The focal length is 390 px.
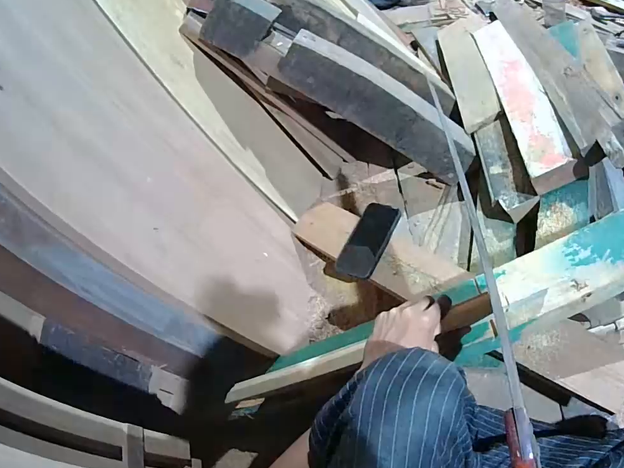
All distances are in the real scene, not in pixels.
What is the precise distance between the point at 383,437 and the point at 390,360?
0.227 feet

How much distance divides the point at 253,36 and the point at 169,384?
0.773 m

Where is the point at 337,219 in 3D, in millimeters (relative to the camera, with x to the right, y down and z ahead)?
(54, -31, 843)

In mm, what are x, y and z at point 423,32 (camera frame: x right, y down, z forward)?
(391, -786, 1321)

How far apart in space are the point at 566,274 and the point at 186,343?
68.6 centimetres

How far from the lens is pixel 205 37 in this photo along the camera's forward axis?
724mm

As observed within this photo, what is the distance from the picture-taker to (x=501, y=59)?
895mm

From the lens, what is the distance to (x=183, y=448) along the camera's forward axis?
632mm

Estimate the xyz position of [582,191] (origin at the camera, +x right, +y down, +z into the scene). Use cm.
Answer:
(45.9, -7.8, 55.2)

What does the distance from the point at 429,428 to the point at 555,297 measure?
30.6 cm

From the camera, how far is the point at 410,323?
1.372ft

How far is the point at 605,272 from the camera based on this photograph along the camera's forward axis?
0.411 meters

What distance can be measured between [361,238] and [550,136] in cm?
41.7

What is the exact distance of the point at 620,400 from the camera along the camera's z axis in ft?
1.337

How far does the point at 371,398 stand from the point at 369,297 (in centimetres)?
51.6

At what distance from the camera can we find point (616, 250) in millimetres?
412

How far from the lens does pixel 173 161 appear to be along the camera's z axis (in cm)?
59.8

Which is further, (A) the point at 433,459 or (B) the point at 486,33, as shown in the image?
(B) the point at 486,33

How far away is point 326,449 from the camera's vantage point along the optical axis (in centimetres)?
33.2
